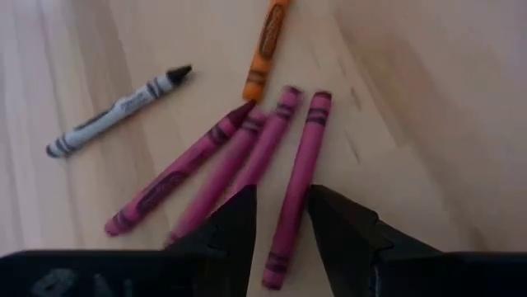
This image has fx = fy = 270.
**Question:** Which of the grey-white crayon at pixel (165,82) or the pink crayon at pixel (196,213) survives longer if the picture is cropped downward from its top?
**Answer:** the pink crayon

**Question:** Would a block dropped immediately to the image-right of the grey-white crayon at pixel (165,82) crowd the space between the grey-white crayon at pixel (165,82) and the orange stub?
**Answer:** yes

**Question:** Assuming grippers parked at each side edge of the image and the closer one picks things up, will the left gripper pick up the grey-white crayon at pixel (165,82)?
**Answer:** yes

